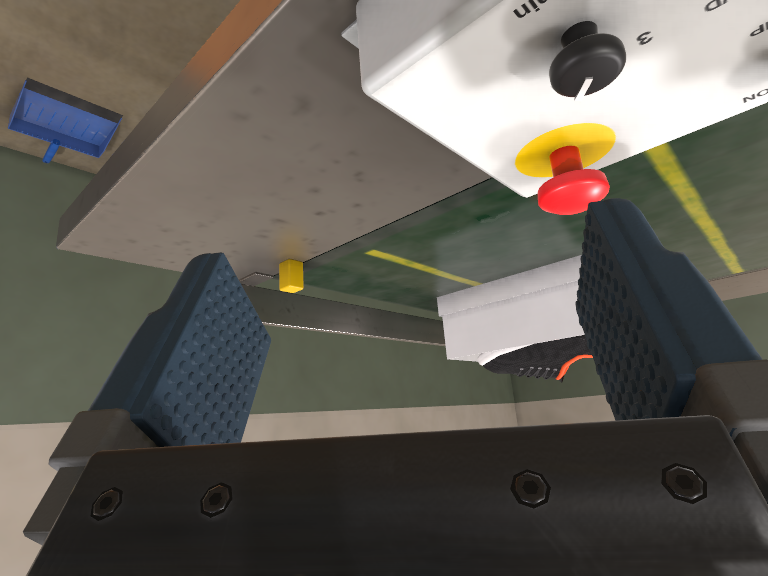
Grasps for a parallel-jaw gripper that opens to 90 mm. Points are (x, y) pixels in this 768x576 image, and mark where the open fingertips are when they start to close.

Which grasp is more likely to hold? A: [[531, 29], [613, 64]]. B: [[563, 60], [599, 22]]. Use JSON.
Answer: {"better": "A", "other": "too_narrow"}

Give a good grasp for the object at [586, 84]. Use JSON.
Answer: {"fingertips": [[520, 68], [648, 13]]}

